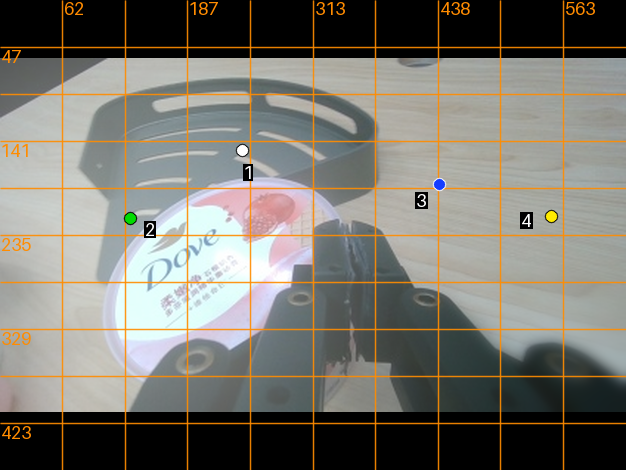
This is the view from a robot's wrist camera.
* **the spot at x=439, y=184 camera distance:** 23.2 centimetres
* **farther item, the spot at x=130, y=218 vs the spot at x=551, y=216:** the spot at x=130, y=218
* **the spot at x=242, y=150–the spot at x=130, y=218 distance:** 11.4 centimetres
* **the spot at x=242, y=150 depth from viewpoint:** 30.2 centimetres
